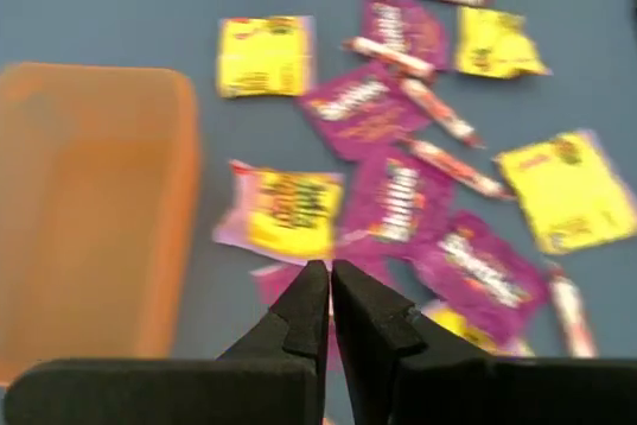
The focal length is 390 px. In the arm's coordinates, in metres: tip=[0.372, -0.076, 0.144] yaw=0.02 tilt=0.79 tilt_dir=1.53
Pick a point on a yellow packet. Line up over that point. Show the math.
Yellow packet: at (581, 207)
Where the gripper would land: (295, 345)
Offset right in the picture ≈ 0.206 m
Offset up in the picture ≈ 0.092 m
Picture right, in the arm's axes = (cos(yaw), sin(yaw)) = (cos(0.02), sin(0.02)) = (1.000, 0.020)
Picture up, in the arm's axes = (-sin(yaw), cos(yaw)) = (-0.020, 1.000)
Move = offset right × picture right + offset up × picture up = 0.206 × (1.000, 0.020) + 0.092 × (-0.020, 1.000) = (0.204, 0.096) m
New position = tip + move = (0.372, -0.076) + (0.204, 0.096) = (0.576, 0.020) m
Length of the move = √(0.204² + 0.096²) = 0.225 m
Lined up already (within 0.02 m)? 0.225 ≥ 0.02, so no
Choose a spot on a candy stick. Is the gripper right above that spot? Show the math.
Candy stick: at (434, 156)
Where the gripper would land: (295, 345)
Offset right in the picture ≈ 0.105 m
Offset up in the picture ≈ 0.134 m
Picture right, in the arm's axes = (cos(yaw), sin(yaw)) = (cos(0.02), sin(0.02)) = (1.000, 0.020)
Picture up, in the arm's axes = (-sin(yaw), cos(yaw)) = (-0.020, 1.000)
Move = offset right × picture right + offset up × picture up = 0.105 × (1.000, 0.020) + 0.134 × (-0.020, 1.000) = (0.102, 0.136) m
New position = tip + move = (0.372, -0.076) + (0.102, 0.136) = (0.474, 0.060) m
Length of the move = √(0.102² + 0.136²) = 0.170 m
Lined up (within 0.02 m)? 0.170 ≥ 0.02, so no
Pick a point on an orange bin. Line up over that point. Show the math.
Orange bin: at (46, 266)
Where the gripper would land: (295, 345)
Offset right in the picture ≈ -0.168 m
Offset up in the picture ≈ 0.050 m
Picture right, in the arm's axes = (cos(yaw), sin(yaw)) = (cos(0.02), sin(0.02)) = (1.000, 0.020)
Picture up, in the arm's axes = (-sin(yaw), cos(yaw)) = (-0.020, 1.000)
Move = offset right × picture right + offset up × picture up = -0.168 × (1.000, 0.020) + 0.050 × (-0.020, 1.000) = (-0.169, 0.047) m
New position = tip + move = (0.372, -0.076) + (-0.169, 0.047) = (0.203, -0.029) m
Length of the move = √((-0.169)² + 0.047²) = 0.175 m
Lined up already (within 0.02 m)? 0.175 ≥ 0.02, so no
